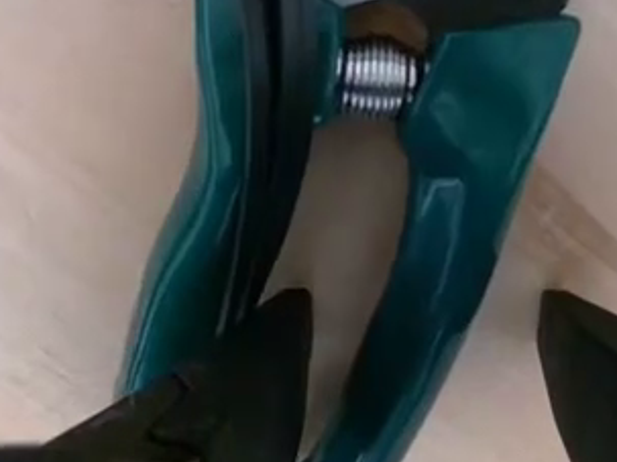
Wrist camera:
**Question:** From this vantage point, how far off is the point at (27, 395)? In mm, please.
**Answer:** 116 mm.

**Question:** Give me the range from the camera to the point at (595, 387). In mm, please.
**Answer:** 82 mm.

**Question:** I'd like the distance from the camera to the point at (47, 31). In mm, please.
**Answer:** 93 mm.

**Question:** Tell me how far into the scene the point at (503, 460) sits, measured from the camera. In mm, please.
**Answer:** 113 mm.

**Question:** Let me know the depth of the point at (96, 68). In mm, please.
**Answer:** 94 mm.

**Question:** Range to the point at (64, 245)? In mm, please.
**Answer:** 105 mm.

